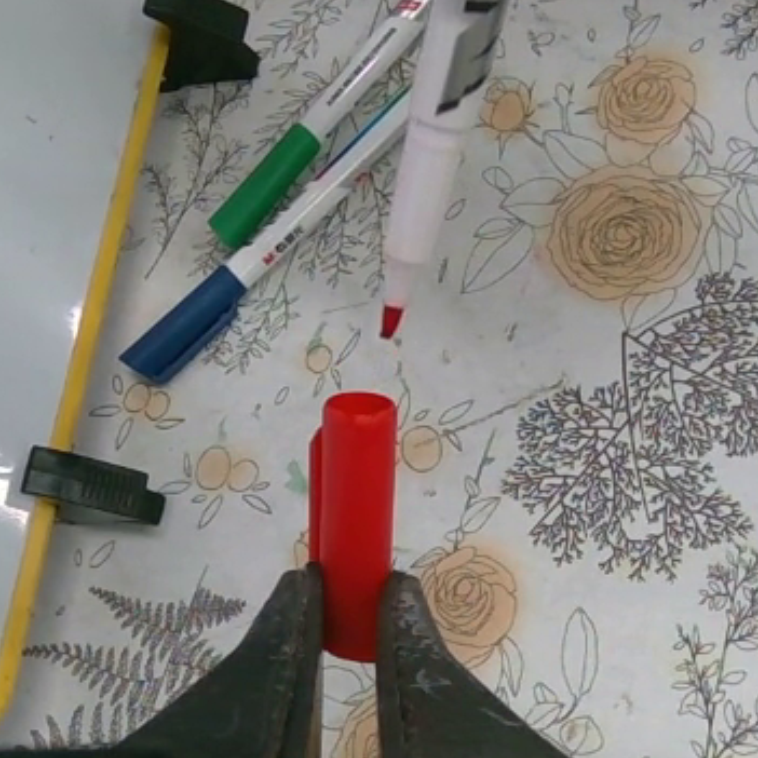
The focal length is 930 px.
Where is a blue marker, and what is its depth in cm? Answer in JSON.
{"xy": [247, 275], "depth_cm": 27.0}
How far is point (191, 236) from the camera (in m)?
0.290
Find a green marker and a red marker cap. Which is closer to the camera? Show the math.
Green marker: pixel (296, 154), depth ≈ 27.5 cm
Red marker cap: pixel (359, 502), depth ≈ 13.6 cm
Compare the depths: 13.6 < 27.5
Answer: red marker cap
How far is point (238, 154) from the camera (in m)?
0.293
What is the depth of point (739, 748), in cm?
20.1
